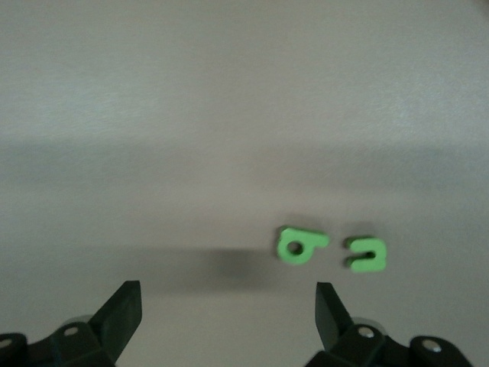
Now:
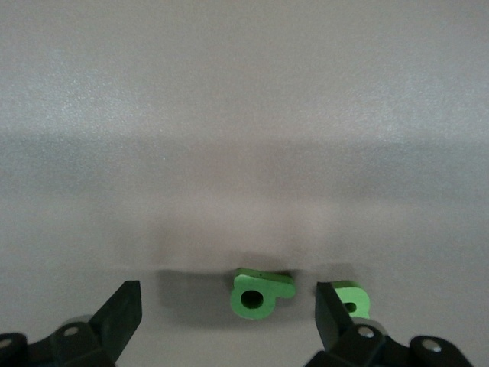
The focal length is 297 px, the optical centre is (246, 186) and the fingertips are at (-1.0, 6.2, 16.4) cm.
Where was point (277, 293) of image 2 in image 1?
[315, 242]
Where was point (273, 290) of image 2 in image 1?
[312, 240]
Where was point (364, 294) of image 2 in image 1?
[382, 245]
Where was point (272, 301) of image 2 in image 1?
[311, 249]
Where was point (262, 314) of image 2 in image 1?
[302, 260]
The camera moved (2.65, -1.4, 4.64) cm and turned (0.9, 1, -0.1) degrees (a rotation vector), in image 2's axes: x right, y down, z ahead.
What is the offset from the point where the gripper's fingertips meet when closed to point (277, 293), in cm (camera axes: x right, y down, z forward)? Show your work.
Match in image 1: (315, 242)
Lens distortion: small
Corrected for the turn = (315, 242) rotated by (-0.9, -1, 0.1) degrees = (310, 247)
Shift in y = 247 − 293 = -46 px
Pixels from centre = 247 − 186 = 61 px
Depth = (focal length × move down − pixels from centre × move ahead) ÷ shift = (297 × (-1.4) − 61 × 4.64) ÷ (-46) = (-415.8 − 283.04) ÷ (-46) = -698.84 ÷ (-46) = 15.2 cm
Right of the camera = (x − centre x) × depth ÷ focal length = (277 − 246) × 15.2 ÷ 297 = 1.6 cm
Down from the camera = (y − centre y) × depth ÷ focal length = (293 − 186) × 15.2 ÷ 297 = 5.5 cm
From the fingertips = (right, down, depth) − fingertips = (1.6, 5.5, 15.2) − (-1.0, 6.2, 16.4) = (2.6, -0.7, -1.2) cm
Would closing now pinch that exact spot? maybe
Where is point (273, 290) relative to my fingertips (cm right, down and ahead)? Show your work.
Match in image 1: (312, 240)
Lens distortion: small
Corrected for the turn = (312, 240) rotated by (-0.9, -1, 0.1) degrees = (307, 245)
Shift in y = 245 − 290 = -45 px
Pixels from centre = 245 − 186 = 59 px
Depth = (focal length × move down − pixels from centre × move ahead) ÷ shift = (297 × (-1.4) − 59 × 4.64) ÷ (-45) = (-415.8 − 273.76) ÷ (-45) = -689.56 ÷ (-45) = 15.3 cm
Right of the camera = (x − centre x) × depth ÷ focal length = (273 − 246) × 15.3 ÷ 297 = 1.4 cm
Down from the camera = (y − centre y) × depth ÷ focal length = (290 − 186) × 15.3 ÷ 297 = 5.4 cm
From the fingertips = (right, down, depth) − fingertips = (1.4, 5.4, 15.3) − (-1.0, 6.2, 16.4) = (2.4, -0.8, -1.1) cm
Would closing now pinch that exact spot? maybe
